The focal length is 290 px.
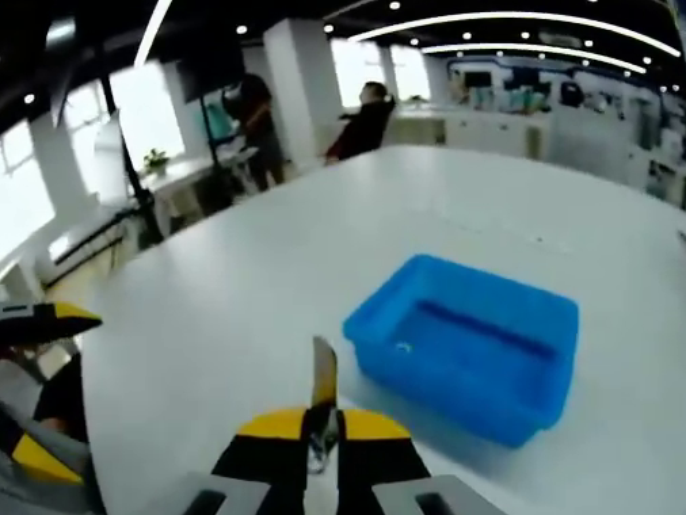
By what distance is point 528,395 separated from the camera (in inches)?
7.02

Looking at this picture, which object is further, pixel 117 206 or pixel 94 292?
pixel 117 206

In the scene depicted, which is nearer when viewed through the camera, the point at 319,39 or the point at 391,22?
the point at 319,39

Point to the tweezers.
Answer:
(326, 377)

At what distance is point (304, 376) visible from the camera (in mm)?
241

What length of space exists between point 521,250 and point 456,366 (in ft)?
0.75

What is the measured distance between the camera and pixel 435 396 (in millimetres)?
181

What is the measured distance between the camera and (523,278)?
0.992ft

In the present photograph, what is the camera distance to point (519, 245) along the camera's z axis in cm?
36.2

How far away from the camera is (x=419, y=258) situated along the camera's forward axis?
27.6 cm

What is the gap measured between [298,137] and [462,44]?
4028 millimetres

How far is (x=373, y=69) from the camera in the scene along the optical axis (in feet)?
15.09

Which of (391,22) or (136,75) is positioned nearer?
(136,75)

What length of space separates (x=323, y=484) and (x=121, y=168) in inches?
28.11

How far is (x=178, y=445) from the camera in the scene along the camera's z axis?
0.18 m

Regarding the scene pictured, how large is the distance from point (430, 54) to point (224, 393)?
671.4 cm

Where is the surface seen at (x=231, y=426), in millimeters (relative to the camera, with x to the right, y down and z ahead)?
(-91, 141, 198)

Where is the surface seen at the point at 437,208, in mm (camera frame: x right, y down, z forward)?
(174, -91, 507)
